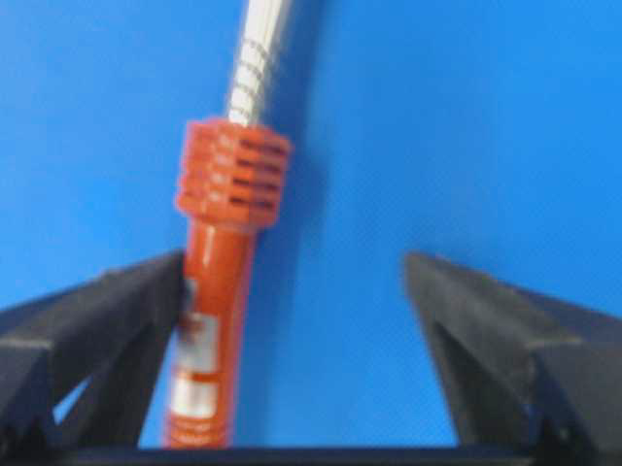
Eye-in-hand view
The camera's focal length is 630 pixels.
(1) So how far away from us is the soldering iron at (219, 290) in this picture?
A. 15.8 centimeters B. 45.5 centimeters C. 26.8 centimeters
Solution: A
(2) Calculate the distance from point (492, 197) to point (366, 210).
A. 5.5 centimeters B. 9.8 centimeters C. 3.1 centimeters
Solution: C
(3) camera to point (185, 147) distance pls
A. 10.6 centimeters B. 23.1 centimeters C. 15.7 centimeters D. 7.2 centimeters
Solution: C
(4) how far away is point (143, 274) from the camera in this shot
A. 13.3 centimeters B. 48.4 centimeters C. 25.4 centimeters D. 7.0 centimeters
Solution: A
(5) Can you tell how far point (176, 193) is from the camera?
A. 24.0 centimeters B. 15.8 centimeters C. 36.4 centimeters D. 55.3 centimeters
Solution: B
